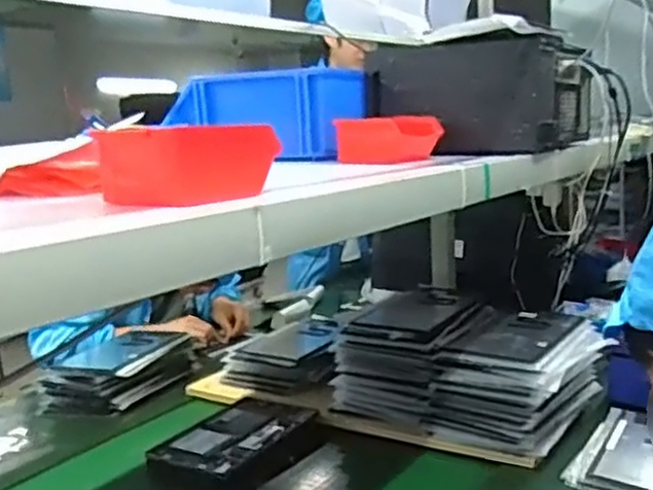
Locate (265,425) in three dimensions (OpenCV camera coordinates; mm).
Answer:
(-103, 309, 1244)

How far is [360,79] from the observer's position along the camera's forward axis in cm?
130.4

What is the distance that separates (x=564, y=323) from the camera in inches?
50.26

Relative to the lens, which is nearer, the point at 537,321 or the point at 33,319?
the point at 33,319

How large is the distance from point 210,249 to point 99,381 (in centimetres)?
100.7

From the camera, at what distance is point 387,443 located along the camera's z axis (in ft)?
4.120

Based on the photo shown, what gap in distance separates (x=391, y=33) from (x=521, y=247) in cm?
79.0

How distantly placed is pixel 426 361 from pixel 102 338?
35.74 inches

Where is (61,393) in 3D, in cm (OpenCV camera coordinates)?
(-51.7, 29.0, 144.3)

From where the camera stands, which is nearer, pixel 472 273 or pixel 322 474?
pixel 322 474

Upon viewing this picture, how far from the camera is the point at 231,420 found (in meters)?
1.280

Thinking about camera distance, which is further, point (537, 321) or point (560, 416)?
point (537, 321)

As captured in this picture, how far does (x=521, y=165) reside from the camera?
3.729 ft

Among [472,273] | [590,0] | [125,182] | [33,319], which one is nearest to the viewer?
[33,319]

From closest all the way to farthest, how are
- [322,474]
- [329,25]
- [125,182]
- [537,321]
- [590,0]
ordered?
[125,182], [322,474], [537,321], [329,25], [590,0]

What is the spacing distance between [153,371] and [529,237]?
2.807 feet

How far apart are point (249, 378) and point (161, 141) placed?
0.916 metres

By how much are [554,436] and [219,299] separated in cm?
109.8

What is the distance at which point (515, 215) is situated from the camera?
5.346 feet

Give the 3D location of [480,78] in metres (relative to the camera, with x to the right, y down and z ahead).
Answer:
(0.253, -0.273, 1.173)

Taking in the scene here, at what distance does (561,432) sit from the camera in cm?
116.5

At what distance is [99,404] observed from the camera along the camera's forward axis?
1372 millimetres

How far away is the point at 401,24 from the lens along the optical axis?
80.69 inches
